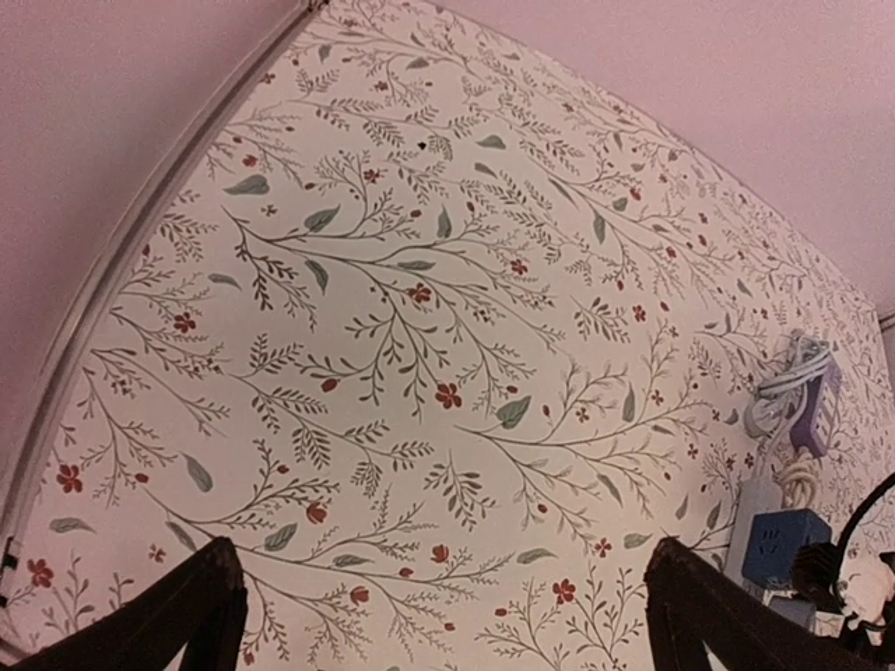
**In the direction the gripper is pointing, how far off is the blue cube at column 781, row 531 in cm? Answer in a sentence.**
For the fingertips to be even with the blue cube at column 781, row 531, the arm must advance 14.4 centimeters.

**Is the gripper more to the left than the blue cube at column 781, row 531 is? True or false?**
True

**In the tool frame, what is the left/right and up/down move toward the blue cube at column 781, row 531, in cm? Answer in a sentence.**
The alignment correction needed for the blue cube at column 781, row 531 in the gripper frame is 28.2 centimeters right and 19.6 centimeters down.

